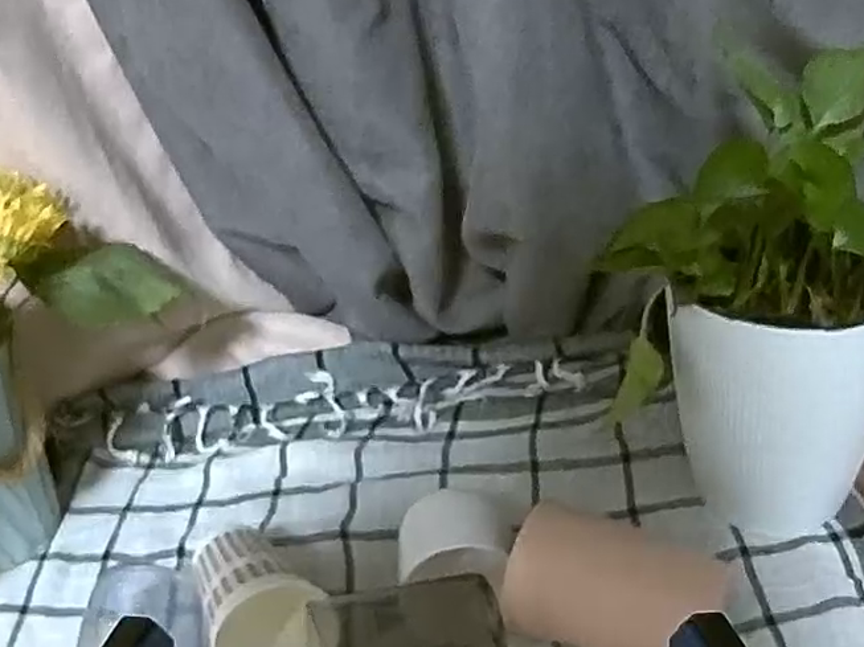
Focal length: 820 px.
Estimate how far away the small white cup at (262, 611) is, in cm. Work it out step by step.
Real size ≈ 5.7 cm
Endpoints: (205, 622), (312, 602)
Size in the image = √((312 − 205)² + (622 − 602)²) = 109 px
Distance from the camera = focal length × real size / size in the image = 820 × 5.7 / 109 = 42.9 cm
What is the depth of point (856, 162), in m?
0.369
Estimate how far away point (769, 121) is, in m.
0.379
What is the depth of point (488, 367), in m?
0.608
